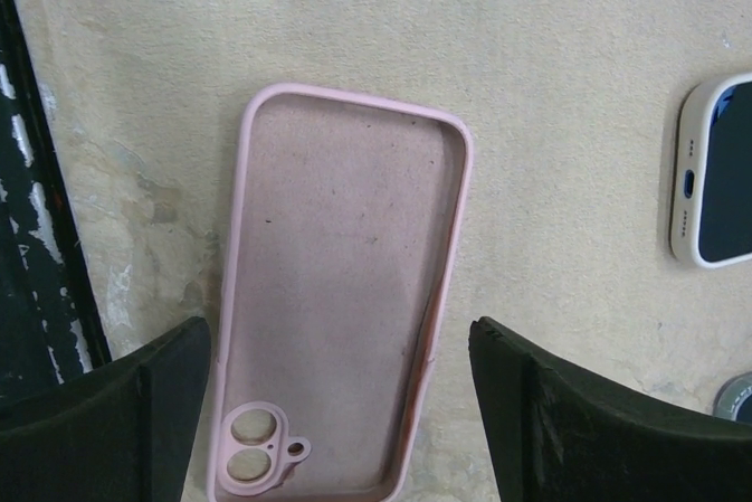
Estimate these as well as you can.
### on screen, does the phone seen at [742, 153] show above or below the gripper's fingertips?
The phone seen at [742, 153] appears above the gripper's fingertips in the image.

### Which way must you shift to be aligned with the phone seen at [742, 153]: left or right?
Hmm, right.

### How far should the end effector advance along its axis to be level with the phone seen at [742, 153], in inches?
Something like 2.8 in.

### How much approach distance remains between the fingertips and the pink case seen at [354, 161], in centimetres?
4.7 cm in the pointing direction.

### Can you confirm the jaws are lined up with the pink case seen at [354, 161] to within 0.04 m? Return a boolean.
true

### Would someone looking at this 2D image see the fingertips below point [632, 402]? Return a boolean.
False.

